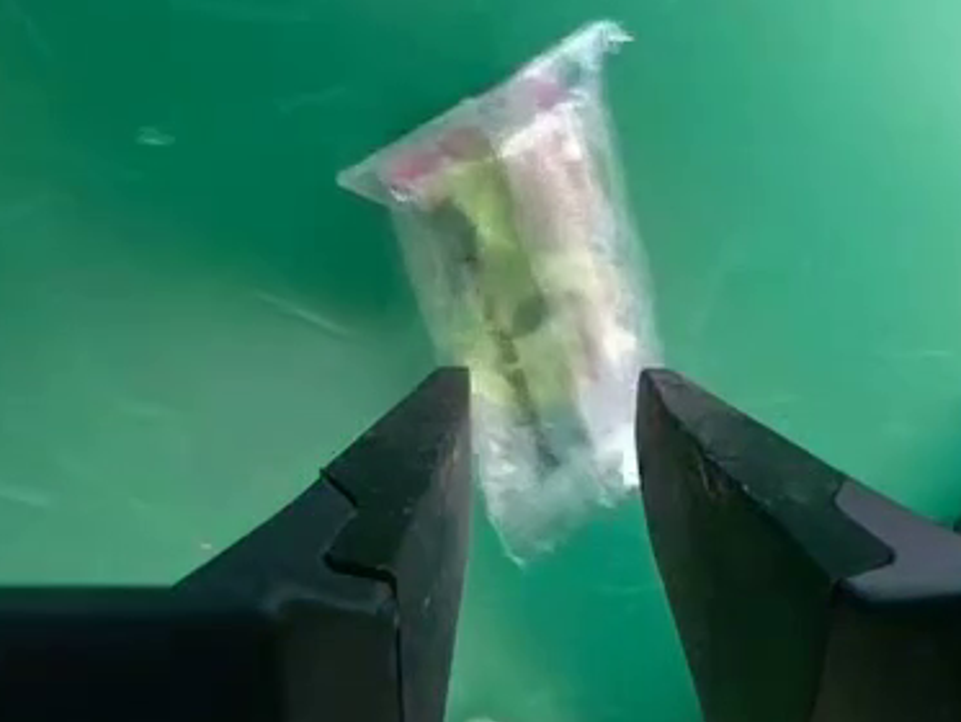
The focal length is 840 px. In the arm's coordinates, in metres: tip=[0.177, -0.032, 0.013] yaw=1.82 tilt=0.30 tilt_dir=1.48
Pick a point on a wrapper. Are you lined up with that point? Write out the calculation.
Wrapper: at (547, 491)
Where the gripper would land: (538, 351)
Offset right in the image ≈ 0.002 m
Offset up in the image ≈ -0.028 m
Image right, in the arm's axes = (cos(yaw), sin(yaw)) = (cos(1.82), sin(1.82)) = (-0.247, 0.969)
Image up, in the arm's axes = (-sin(yaw), cos(yaw)) = (-0.969, -0.247)
Move = offset right × image right + offset up × image up = 0.002 × (-0.247, 0.969) + (-0.028) × (-0.969, -0.247) = (0.027, 0.009) m
Target = tip + move = (0.177, -0.032) + (0.027, 0.009) = (0.204, -0.023) m
Length of the move = √(0.027² + 0.009²) = 0.028 m
Lined up (within 0.02 m)? 0.028 ≥ 0.02, so no
